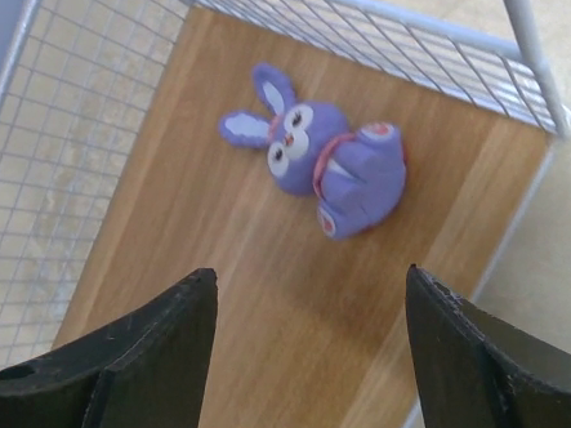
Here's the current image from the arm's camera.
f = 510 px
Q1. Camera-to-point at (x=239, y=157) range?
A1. 238 mm from the camera.

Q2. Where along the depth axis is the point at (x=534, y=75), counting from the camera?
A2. 114 mm from the camera.

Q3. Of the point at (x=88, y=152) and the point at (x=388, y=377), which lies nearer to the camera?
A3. The point at (x=388, y=377) sits closer.

